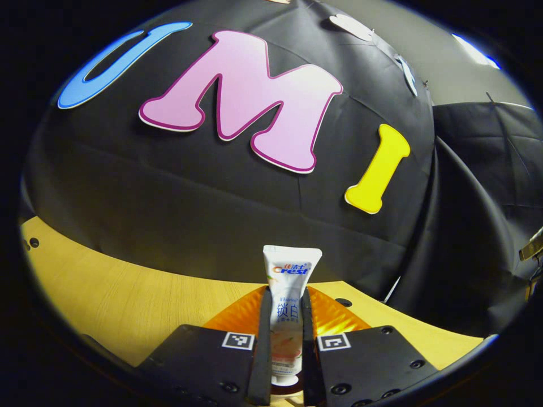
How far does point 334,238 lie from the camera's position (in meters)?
0.457

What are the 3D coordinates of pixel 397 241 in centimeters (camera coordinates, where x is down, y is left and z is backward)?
(17.5, -51.4, -60.1)

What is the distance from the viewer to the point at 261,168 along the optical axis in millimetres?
339

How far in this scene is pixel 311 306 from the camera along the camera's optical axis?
0.096 m

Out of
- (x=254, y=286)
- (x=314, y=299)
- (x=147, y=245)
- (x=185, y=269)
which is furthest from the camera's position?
(x=254, y=286)

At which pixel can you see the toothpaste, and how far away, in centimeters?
[289, 299], 11.3 centimeters

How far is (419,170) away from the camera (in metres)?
0.555

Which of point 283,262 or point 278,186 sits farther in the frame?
point 278,186

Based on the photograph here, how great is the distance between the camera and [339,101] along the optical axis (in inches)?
13.88

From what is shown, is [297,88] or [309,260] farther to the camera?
[297,88]

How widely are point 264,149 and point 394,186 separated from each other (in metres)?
0.455

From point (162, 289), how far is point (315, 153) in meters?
0.471

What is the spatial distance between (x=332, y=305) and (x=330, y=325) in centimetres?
2.5

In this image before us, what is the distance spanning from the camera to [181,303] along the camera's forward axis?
27.8cm

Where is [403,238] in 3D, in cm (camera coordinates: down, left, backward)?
(16.8, -56.0, -61.6)

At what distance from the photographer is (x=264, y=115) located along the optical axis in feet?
1.008

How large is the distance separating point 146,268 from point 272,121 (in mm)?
463

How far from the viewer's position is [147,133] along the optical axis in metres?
0.239
